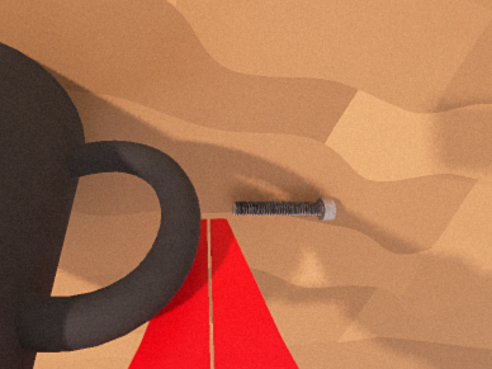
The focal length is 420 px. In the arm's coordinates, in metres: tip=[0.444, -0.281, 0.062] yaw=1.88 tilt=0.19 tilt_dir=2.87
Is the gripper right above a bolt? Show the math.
Bolt: at (288, 207)
Where the gripper would land: (193, 138)
Gap right in the picture ≈ 0.037 m
Gap up in the picture ≈ -0.033 m
Picture right, in the arm's axes = (cos(yaw), sin(yaw)) = (cos(1.88), sin(1.88)) = (-0.304, 0.953)
Picture up, in the arm's axes = (-sin(yaw), cos(yaw)) = (-0.953, -0.304)
Move = gap right * picture right + gap up * picture up = 0.037 * (-0.304, 0.953) + (-0.033) * (-0.953, -0.304) = (0.020, 0.045) m
New position = tip + move = (0.444, -0.281) + (0.020, 0.045) = (0.464, -0.236) m
Length of the move = sqrt(0.020^2 + 0.045^2) = 0.049 m
Lined up (within 0.02 m)? 0.049 >= 0.02, so no
